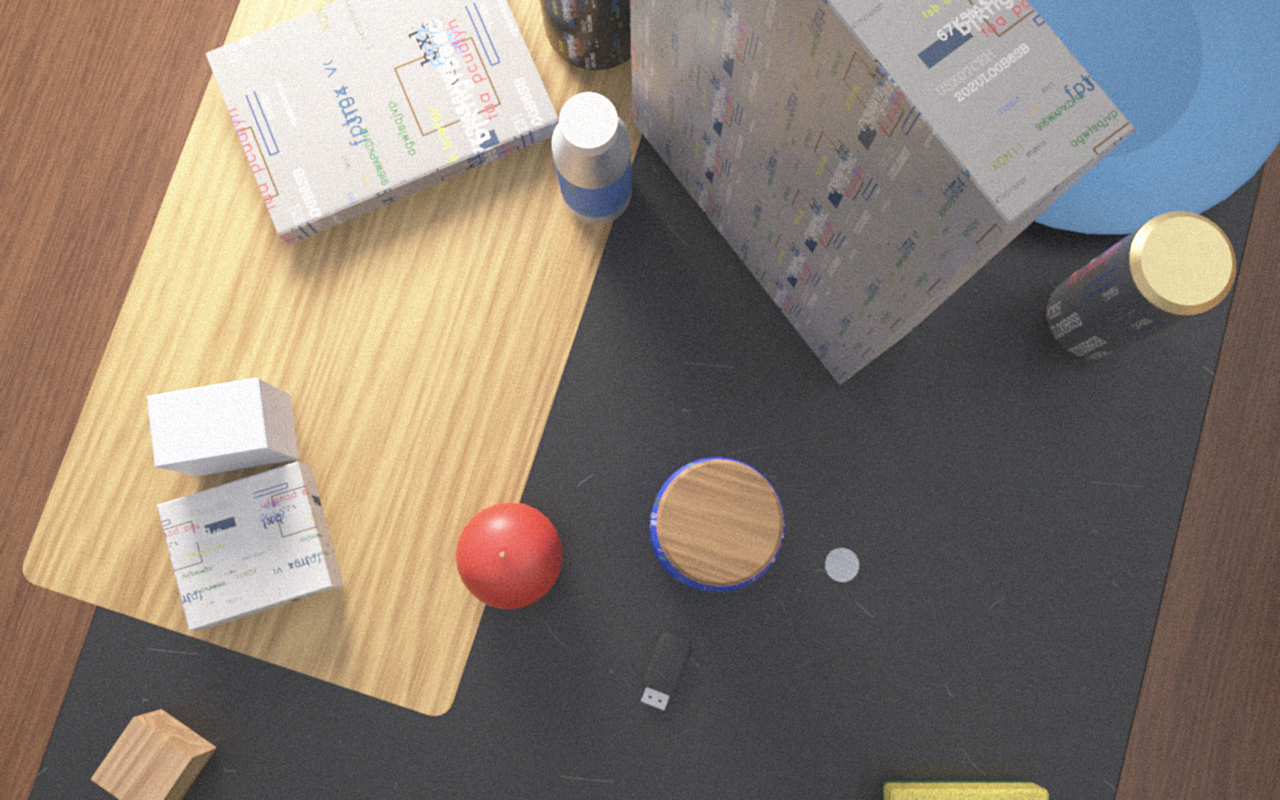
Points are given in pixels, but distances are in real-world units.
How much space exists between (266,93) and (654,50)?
0.26m

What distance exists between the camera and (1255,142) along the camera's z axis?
736 mm

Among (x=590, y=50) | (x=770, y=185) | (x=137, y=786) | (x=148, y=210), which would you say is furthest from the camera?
(x=148, y=210)

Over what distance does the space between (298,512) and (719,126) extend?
1.045 ft

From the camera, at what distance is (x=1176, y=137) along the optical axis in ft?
2.46

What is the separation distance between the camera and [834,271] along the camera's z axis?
596 millimetres

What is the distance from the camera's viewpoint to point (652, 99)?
68.4 centimetres

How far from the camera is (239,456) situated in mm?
679

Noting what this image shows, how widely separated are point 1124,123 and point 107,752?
0.63 m

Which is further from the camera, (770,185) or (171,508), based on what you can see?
(171,508)

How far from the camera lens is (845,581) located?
0.72 m

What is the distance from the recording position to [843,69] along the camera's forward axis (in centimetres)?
43.1

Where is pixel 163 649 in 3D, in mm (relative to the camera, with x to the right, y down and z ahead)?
(-277, 145, 714)

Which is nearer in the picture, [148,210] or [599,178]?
[599,178]

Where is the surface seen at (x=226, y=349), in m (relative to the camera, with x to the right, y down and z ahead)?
(-0.248, -0.030, 0.739)

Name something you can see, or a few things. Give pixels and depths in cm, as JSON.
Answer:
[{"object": "coin", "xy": [841, 565], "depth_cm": 71.9}, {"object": "book", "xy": [378, 103], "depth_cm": 73.8}]

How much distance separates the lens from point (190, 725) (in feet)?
2.32

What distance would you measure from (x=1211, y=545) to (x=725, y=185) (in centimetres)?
98.6
